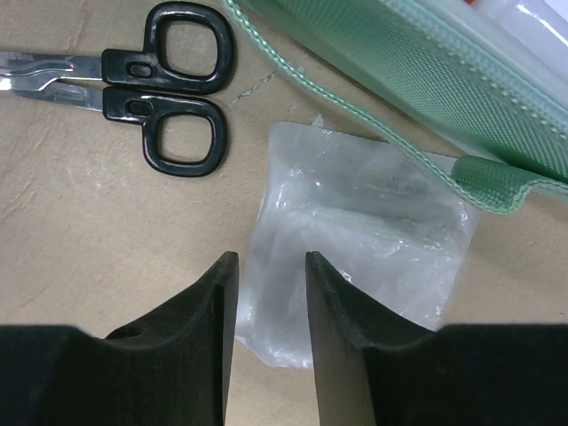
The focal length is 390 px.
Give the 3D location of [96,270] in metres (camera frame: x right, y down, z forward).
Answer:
(-0.083, 0.025, 0.167)

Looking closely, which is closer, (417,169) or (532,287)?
(417,169)

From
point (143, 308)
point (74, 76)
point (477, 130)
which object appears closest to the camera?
point (477, 130)

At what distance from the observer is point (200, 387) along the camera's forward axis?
71mm

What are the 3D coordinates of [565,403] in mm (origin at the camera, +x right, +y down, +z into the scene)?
(23, 15, 31)

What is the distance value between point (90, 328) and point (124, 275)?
1.32 inches

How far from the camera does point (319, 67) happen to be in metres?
0.15

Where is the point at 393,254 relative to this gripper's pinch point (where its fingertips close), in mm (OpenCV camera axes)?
(50, -1, 11)

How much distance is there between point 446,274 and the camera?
0.17 meters

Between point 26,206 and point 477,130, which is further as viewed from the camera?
point 26,206

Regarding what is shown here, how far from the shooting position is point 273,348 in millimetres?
180

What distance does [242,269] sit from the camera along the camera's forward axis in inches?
6.70

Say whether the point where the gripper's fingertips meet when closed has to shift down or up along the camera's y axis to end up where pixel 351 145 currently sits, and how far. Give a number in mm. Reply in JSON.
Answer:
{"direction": "up", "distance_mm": 45}

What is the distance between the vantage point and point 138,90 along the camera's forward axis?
0.14 metres

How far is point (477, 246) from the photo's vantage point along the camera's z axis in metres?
0.17

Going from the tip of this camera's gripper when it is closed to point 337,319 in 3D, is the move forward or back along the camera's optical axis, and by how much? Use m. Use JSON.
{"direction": "back", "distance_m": 0.067}

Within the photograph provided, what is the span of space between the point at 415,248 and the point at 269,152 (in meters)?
0.07

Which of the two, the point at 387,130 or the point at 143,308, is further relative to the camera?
the point at 143,308

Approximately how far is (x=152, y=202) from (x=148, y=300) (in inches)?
1.83

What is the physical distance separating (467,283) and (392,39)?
13.5 centimetres

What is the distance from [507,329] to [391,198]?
0.425 ft

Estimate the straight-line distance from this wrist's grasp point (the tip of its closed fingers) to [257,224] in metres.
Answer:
0.02

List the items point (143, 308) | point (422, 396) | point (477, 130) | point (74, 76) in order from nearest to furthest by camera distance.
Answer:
point (422, 396)
point (477, 130)
point (74, 76)
point (143, 308)

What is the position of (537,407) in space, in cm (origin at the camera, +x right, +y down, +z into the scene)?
(2.0, 1.6, 3.0)

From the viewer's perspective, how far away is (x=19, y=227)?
159 millimetres

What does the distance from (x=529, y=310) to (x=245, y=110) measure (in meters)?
0.16

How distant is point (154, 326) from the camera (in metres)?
0.08
